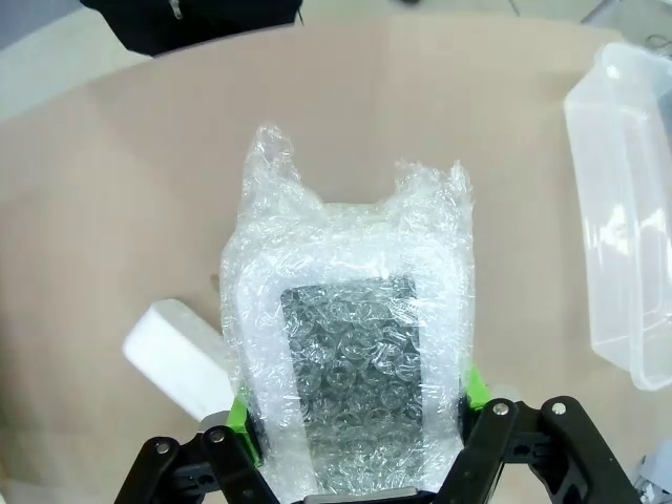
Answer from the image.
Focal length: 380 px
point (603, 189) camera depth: 29.0 cm.
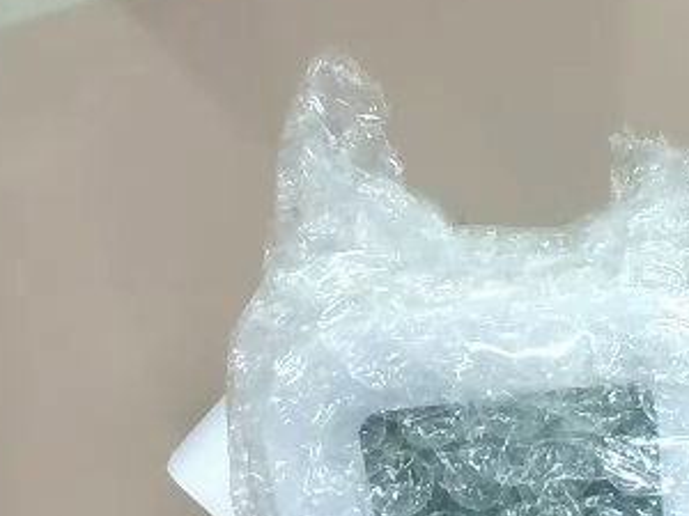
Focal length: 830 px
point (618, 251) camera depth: 10.2 cm.
